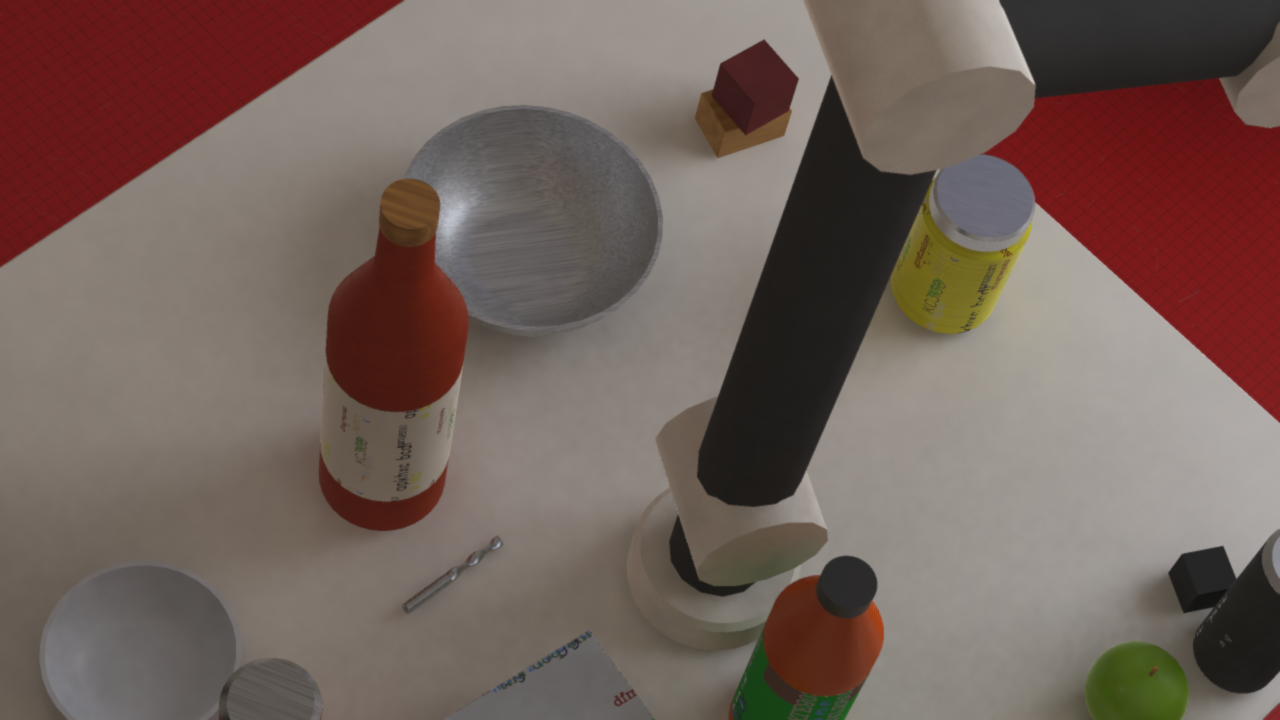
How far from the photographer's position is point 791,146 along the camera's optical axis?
1.734 m

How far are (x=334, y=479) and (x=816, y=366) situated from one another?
0.360 metres

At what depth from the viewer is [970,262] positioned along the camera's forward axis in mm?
1597

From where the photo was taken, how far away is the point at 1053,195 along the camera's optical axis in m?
2.790

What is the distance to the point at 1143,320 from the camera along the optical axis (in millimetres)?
1703

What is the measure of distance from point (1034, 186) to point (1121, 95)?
166mm

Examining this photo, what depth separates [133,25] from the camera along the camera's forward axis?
107.91 inches

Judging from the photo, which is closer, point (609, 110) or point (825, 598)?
point (825, 598)

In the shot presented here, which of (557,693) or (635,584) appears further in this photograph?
(635,584)

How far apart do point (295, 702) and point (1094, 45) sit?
53.5 centimetres

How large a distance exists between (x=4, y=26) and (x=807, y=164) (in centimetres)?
172.2

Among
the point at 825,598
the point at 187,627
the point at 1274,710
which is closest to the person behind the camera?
the point at 825,598

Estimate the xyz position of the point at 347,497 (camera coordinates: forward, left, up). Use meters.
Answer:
(1.533, 0.170, -0.080)

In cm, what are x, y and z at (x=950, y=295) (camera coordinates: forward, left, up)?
(163.2, -19.3, 4.0)

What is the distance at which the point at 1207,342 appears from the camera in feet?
8.939

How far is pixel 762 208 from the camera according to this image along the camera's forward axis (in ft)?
5.599

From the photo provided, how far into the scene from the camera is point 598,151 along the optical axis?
5.460ft
